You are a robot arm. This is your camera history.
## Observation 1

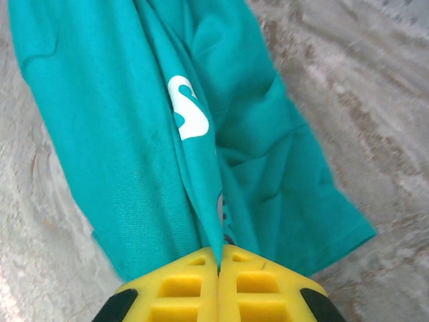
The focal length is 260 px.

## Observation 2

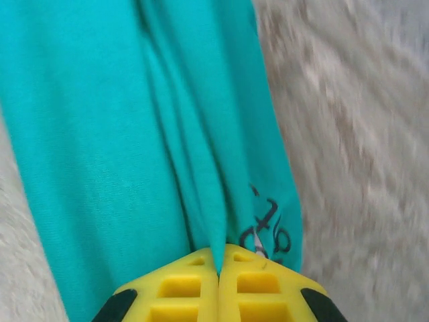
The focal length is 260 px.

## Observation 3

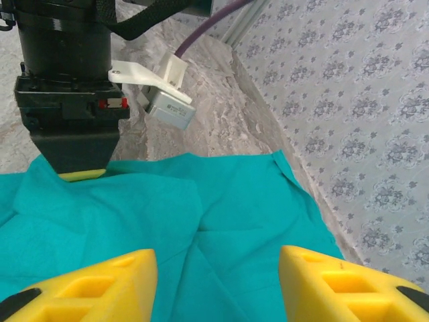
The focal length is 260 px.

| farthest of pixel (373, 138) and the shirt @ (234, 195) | Pixel (373, 138). |
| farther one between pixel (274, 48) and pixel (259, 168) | Pixel (274, 48). |
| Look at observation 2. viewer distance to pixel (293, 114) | 31 cm. |
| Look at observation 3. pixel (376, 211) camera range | 51 cm. |
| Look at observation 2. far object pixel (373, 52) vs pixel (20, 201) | Pixel (373, 52). |
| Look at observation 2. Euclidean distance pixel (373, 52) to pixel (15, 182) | 48 cm. |
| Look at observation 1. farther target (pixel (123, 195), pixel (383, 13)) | Pixel (383, 13). |
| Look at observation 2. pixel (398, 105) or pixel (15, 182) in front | Pixel (15, 182). |
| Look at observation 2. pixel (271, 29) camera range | 35 cm. |
